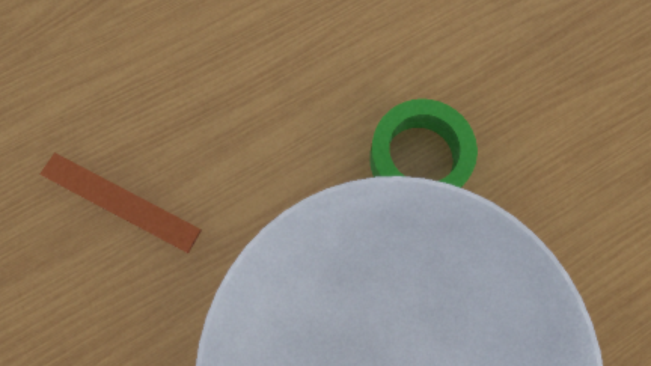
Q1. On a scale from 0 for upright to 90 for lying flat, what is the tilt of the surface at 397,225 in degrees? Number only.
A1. 35

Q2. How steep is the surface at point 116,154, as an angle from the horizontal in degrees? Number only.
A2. 0

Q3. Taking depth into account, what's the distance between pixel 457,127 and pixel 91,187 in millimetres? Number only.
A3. 170

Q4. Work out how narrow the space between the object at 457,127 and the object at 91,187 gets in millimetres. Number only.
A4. 83

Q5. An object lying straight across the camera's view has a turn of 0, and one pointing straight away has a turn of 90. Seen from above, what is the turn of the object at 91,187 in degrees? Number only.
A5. 27

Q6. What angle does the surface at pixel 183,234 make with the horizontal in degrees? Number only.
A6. 0

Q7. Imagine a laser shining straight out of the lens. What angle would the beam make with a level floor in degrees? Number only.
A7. 76

